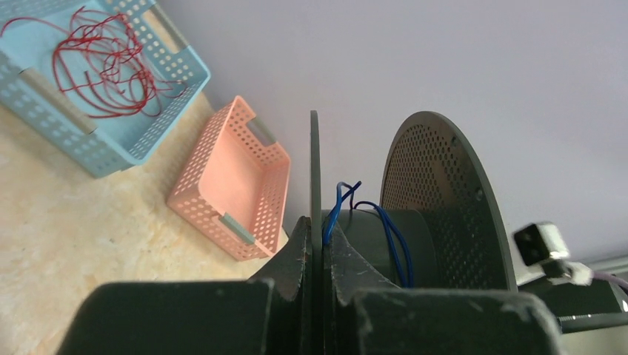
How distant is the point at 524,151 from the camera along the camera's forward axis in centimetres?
68.8

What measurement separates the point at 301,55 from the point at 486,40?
1.240 feet

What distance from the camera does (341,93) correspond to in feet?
2.361

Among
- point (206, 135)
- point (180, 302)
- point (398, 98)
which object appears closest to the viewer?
point (180, 302)

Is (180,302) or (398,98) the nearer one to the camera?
(180,302)

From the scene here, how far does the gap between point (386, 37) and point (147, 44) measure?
0.458m

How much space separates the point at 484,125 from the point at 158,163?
2.132ft

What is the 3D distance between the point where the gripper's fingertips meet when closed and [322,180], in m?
0.668

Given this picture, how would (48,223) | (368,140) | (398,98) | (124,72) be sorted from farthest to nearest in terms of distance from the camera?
(368,140)
(398,98)
(124,72)
(48,223)

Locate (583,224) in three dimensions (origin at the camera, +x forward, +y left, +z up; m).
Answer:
(0.726, -0.608, -0.108)

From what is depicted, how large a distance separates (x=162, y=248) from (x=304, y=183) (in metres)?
0.411

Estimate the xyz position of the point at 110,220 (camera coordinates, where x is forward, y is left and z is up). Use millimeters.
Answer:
(428, 281, -58)

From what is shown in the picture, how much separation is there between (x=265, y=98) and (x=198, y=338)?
76.8 cm

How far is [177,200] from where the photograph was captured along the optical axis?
19.94 inches

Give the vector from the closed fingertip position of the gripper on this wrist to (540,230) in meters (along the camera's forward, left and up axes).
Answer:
(0.188, -0.235, -0.037)

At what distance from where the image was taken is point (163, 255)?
47.9 centimetres

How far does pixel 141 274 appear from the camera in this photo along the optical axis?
1.437ft

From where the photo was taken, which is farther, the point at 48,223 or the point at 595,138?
the point at 595,138

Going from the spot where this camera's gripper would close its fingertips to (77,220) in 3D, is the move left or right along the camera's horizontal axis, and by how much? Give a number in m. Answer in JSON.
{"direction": "left", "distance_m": 0.298}

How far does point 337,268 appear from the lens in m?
0.082

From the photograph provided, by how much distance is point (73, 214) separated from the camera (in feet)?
1.276

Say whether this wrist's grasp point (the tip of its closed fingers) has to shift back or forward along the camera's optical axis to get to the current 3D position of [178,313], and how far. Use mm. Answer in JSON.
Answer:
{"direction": "back", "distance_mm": 118}

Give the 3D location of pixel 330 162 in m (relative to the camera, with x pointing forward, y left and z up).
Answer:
(0.792, -0.028, 0.038)

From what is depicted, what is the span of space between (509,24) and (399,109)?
255 mm

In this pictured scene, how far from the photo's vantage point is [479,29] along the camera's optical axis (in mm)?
615

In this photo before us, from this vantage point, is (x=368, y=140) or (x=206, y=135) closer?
(x=206, y=135)

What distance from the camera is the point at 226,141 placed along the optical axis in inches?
28.52
